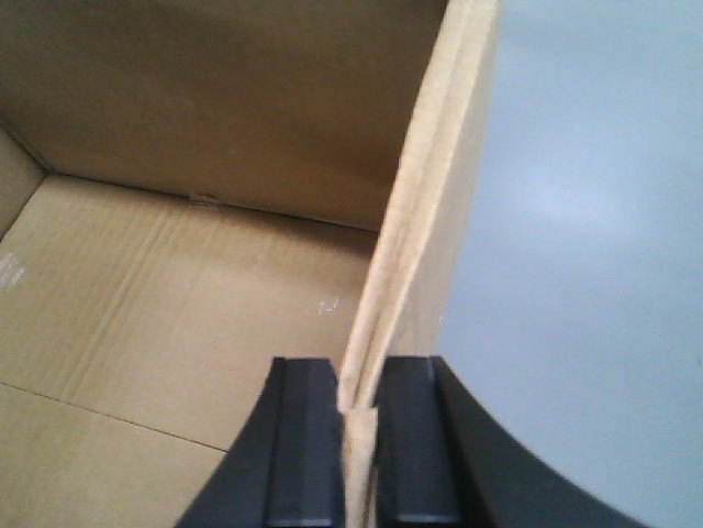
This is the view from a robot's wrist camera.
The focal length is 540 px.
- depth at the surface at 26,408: 12.5in
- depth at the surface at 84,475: 11.7in
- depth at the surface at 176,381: 12.3in
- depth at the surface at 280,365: 4.2in
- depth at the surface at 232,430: 11.6in
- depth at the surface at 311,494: 3.1in
